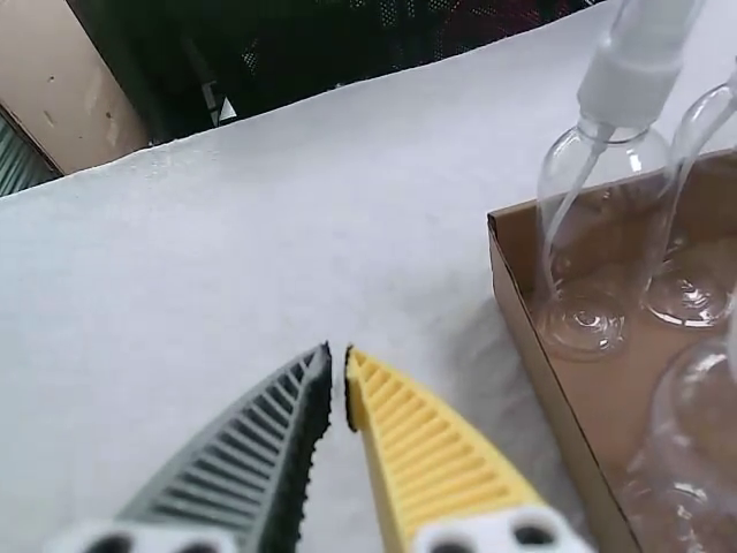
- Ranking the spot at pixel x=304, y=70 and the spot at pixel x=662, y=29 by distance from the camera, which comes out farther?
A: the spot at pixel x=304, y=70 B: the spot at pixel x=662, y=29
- A
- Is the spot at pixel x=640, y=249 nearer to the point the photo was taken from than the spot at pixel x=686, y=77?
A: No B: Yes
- B
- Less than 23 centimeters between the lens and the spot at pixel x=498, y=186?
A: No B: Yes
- A
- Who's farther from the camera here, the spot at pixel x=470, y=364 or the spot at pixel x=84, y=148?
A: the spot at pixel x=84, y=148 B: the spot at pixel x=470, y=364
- A
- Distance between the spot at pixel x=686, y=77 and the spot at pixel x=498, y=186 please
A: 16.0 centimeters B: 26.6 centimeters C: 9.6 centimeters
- A
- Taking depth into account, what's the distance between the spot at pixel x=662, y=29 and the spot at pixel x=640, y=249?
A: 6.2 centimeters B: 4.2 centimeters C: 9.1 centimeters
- C
